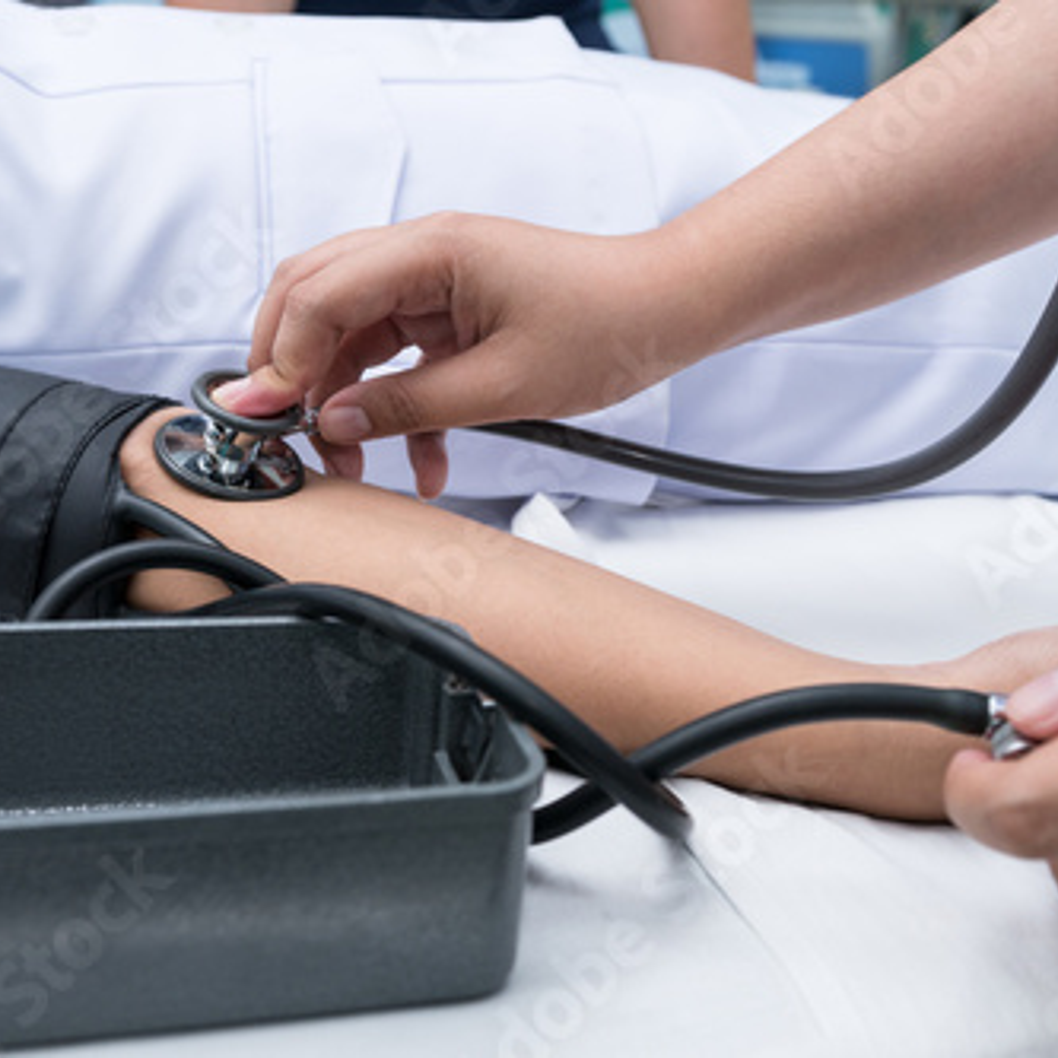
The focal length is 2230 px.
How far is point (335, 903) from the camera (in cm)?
50.1
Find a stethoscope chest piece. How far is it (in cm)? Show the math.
Pixel: (230, 449)
Edge pixels: (157, 433), (300, 465)
Size in pixels = √((300 − 157)² + (465 − 433)²) = 147 px
Physical size ≈ 4.4 cm
Distance from the camera = focal length × physical size / size in pixels = 2230 × 4.4 / 147 = 66.7 cm
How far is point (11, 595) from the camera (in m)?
0.640
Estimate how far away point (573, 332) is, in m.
0.659
